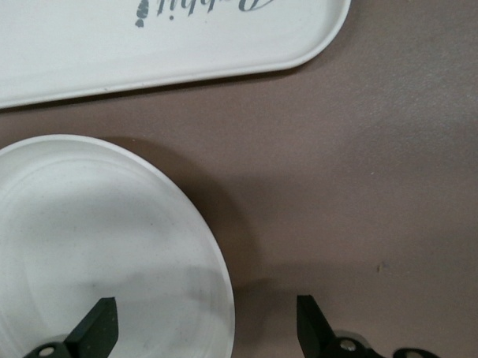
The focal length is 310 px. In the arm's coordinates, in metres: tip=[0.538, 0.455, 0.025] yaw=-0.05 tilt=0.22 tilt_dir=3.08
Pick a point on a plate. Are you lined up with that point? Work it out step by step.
Plate: at (80, 224)
Where the gripper would land: (213, 291)
Offset right in the picture ≈ -0.089 m
Offset up in the picture ≈ 0.036 m
Picture right, in the arm's axes = (cos(yaw), sin(yaw)) = (cos(-0.05), sin(-0.05)) = (0.999, -0.050)
Picture up, in the arm's axes = (-sin(yaw), cos(yaw)) = (0.050, 0.999)
Move = offset right × picture right + offset up × picture up = -0.089 × (0.999, -0.050) + 0.036 × (0.050, 0.999) = (-0.087, 0.040) m
Goal = tip + move = (0.538, 0.455) + (-0.087, 0.040) = (0.451, 0.495) m
Distance to move = √((-0.087)² + 0.040²) = 0.096 m
Lined up (within 0.02 m)? 0.096 ≥ 0.02, so no
